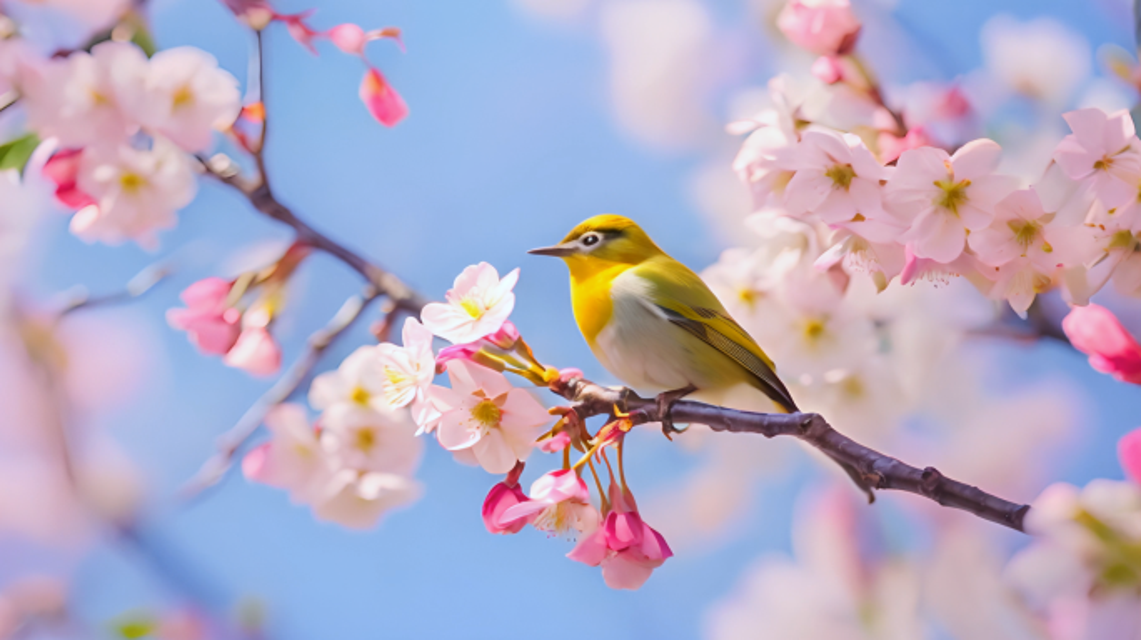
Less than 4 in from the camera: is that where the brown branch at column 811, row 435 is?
No
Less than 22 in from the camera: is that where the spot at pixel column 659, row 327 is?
Yes
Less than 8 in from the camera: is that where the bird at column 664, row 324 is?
No
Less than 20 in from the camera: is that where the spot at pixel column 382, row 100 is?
Yes
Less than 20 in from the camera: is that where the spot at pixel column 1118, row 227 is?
Yes
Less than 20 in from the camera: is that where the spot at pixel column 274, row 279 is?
Yes
